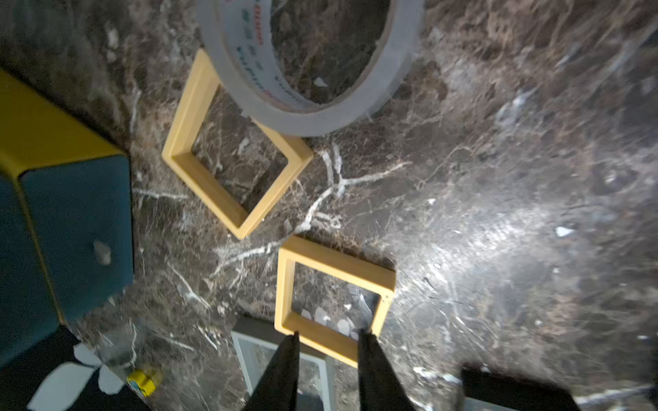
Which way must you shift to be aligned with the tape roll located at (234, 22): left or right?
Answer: Left, I think.
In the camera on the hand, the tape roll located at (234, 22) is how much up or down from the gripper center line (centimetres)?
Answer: That's 11.5 centimetres up, gripper frame.
